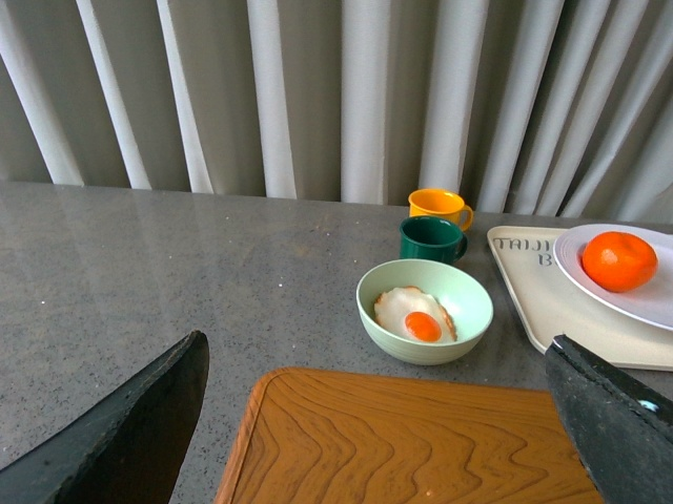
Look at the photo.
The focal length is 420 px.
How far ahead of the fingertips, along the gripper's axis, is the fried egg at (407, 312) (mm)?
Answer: 261mm in the pointing direction.
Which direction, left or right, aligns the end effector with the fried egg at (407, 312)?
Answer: My answer: right.
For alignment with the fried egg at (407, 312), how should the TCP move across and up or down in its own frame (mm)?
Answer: It's 64mm right and 189mm down in the gripper's frame.
